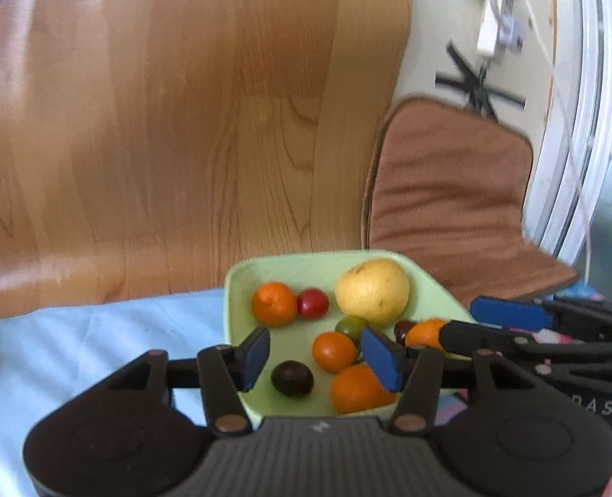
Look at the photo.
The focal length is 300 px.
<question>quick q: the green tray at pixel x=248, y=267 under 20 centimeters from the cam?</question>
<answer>nope</answer>
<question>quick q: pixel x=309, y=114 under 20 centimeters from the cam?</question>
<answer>nope</answer>
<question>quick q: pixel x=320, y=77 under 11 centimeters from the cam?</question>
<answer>nope</answer>
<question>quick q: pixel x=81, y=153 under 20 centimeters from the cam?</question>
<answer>nope</answer>
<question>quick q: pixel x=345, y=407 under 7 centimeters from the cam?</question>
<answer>nope</answer>
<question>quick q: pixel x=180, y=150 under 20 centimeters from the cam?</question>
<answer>nope</answer>
